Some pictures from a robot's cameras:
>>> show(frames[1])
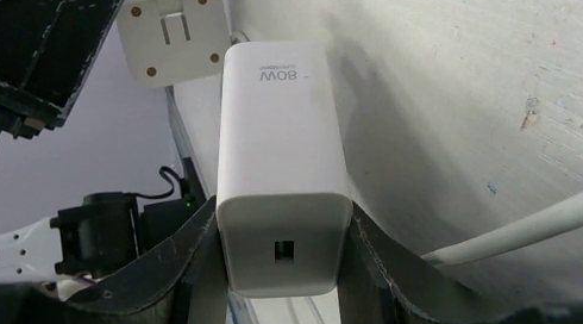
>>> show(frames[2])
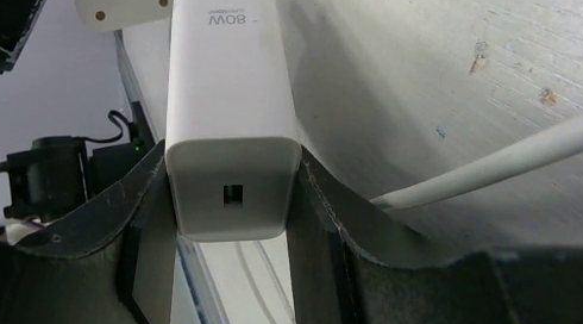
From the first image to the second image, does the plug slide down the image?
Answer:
no
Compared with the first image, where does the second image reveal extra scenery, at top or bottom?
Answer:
bottom
